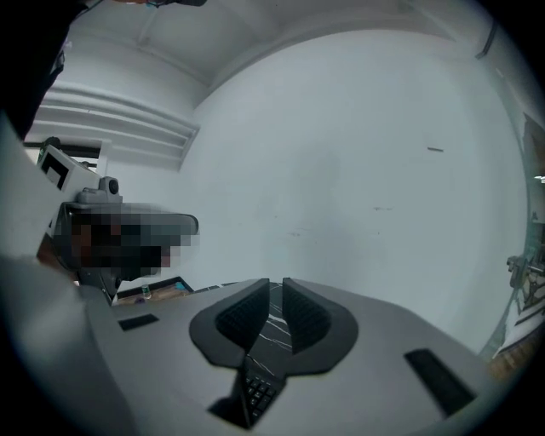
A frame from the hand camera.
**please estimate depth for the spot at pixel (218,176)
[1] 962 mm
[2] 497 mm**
1

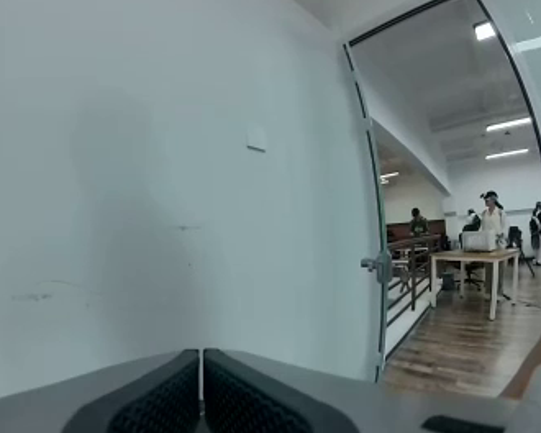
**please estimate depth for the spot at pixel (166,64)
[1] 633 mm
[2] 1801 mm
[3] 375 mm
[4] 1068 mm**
1

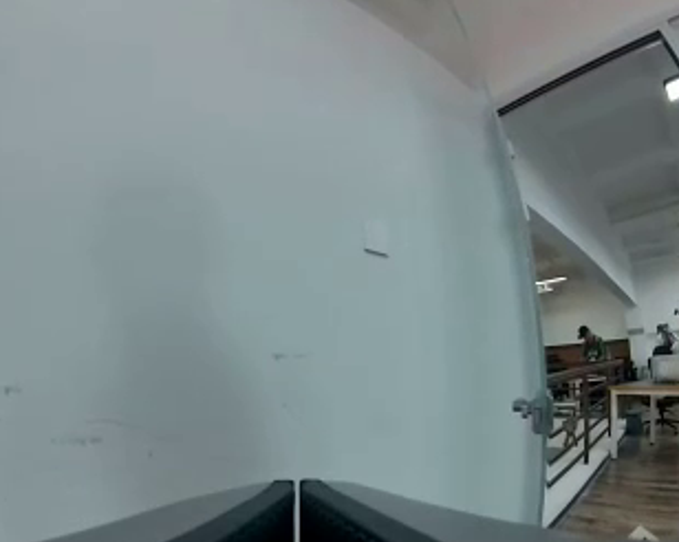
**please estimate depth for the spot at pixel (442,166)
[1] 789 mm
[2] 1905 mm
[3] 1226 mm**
3

